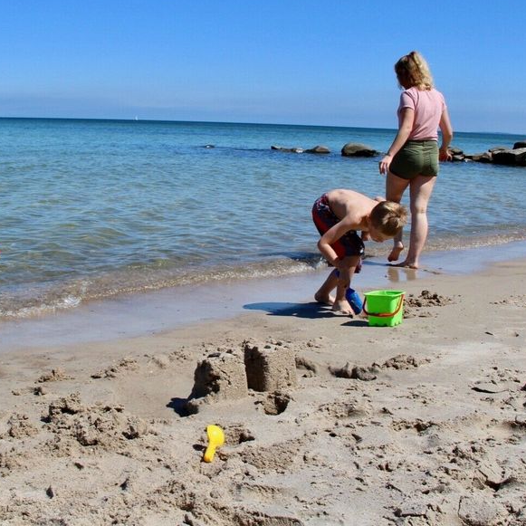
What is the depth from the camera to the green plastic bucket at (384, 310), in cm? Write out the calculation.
Edges: (363, 307), (404, 307)
Real span across the line of sight ≈ 28.6 cm
Span in pixels = 404 - 363 = 41 px
Focal length ≈ 700 px
Distance from the camera = focal length · real span / span in pixels = 700 · 28.6 / 41 = 488.3 cm
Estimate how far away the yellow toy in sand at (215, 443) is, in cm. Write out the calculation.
Edges: (214, 424), (210, 462)
Real span across the line of sight ≈ 15.7 cm
Span in pixels = √((214 - 210)² + (462 - 424)²) = 38 px
Distance from the camera = focal length · real span / span in pixels = 700 · 15.7 / 38 = 289.2 cm
